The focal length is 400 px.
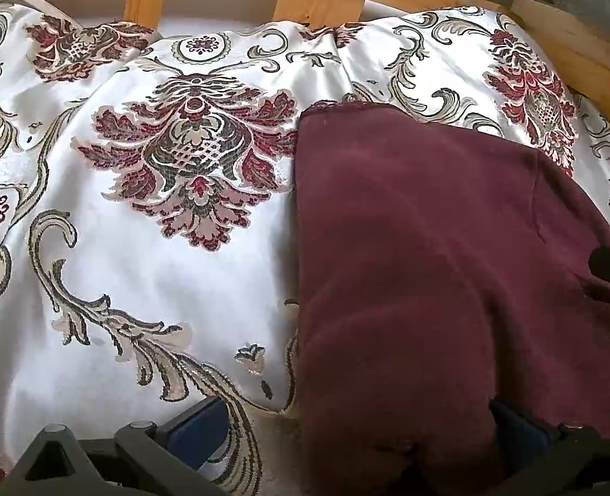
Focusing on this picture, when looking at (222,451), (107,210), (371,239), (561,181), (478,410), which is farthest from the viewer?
(561,181)

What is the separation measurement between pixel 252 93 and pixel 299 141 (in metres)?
0.065

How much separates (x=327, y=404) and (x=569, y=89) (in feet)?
1.848

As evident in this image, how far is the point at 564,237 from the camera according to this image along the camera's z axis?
0.231 m

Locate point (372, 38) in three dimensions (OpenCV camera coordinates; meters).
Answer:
(0.068, -0.244, 0.413)

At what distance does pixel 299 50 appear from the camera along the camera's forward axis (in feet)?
1.344

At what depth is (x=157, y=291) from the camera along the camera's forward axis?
19.5 centimetres

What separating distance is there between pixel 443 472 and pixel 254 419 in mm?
80

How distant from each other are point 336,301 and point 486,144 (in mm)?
185

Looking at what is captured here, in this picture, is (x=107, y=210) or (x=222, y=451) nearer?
(x=222, y=451)

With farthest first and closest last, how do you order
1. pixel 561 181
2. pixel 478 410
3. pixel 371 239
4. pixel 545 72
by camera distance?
pixel 545 72, pixel 561 181, pixel 371 239, pixel 478 410

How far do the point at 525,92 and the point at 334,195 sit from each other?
0.309m

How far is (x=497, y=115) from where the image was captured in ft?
1.115

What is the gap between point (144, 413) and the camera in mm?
148

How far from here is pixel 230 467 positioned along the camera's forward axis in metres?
0.136

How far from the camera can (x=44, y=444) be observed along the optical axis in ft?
0.247

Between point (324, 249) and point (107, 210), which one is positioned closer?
point (324, 249)

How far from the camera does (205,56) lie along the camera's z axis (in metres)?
0.373

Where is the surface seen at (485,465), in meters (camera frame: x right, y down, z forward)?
(0.057, 0.070, 0.106)

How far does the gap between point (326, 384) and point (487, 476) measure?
0.065 metres

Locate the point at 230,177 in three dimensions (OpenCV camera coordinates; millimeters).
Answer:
(-49, -47, 259)

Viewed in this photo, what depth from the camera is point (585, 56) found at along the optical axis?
0.427m

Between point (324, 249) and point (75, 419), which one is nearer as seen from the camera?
point (75, 419)
